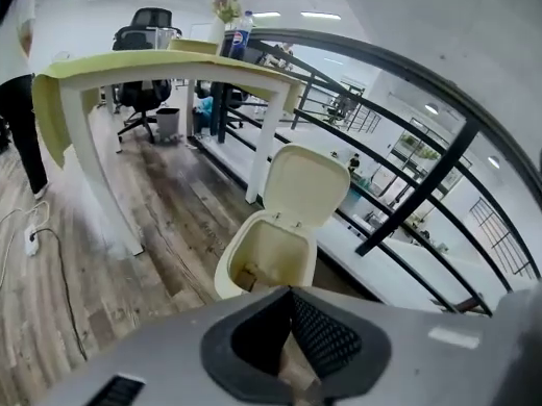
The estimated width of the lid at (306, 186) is 188 millimetres.
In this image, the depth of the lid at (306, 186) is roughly 374 millimetres.
